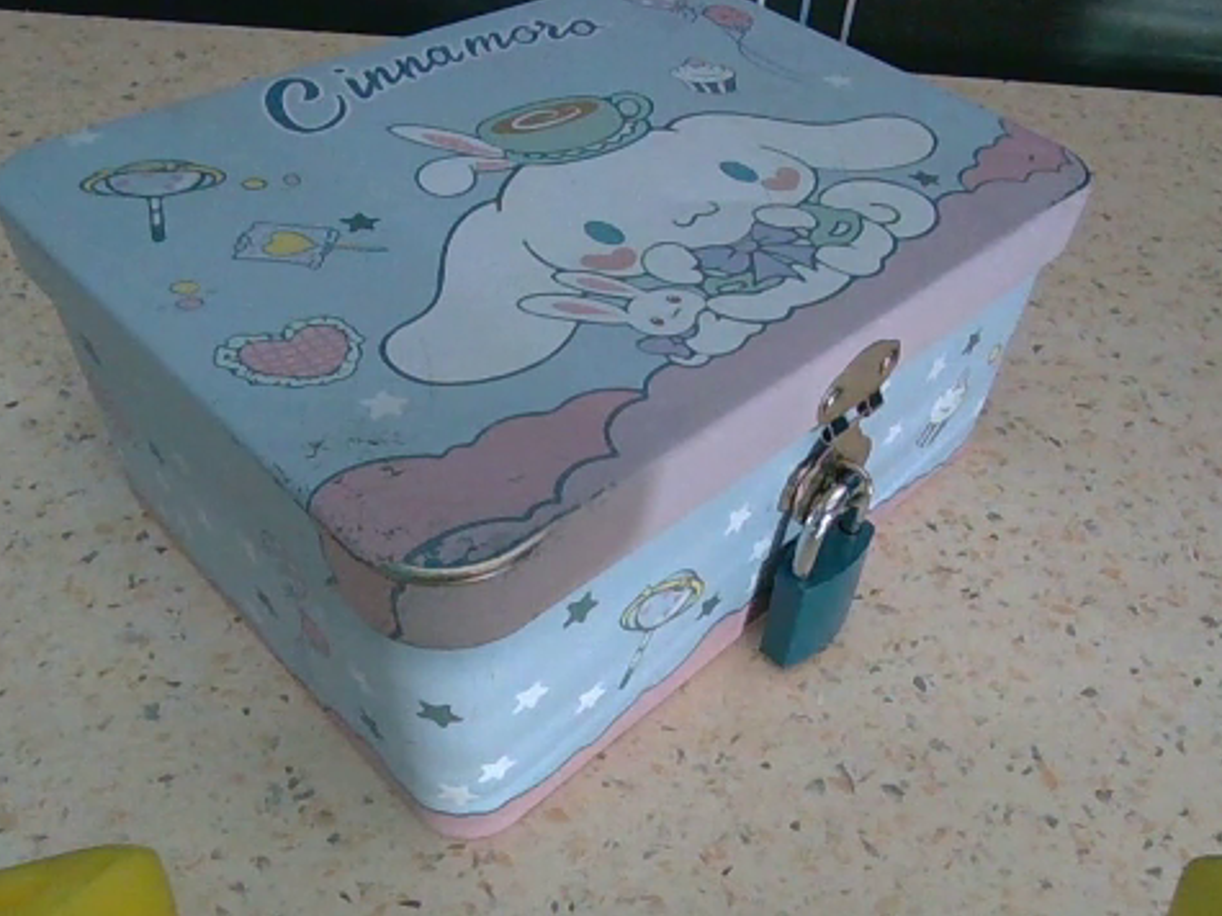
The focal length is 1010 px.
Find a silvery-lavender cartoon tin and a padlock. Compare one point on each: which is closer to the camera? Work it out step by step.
Silvery-lavender cartoon tin: at (466, 328), depth ≈ 15.1 cm
Padlock: at (816, 572), depth ≈ 19.1 cm
Comparison: 15.1 < 19.1
Closer to the camera: silvery-lavender cartoon tin
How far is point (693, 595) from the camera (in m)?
0.175
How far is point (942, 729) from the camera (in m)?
0.199
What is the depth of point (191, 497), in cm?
17.6
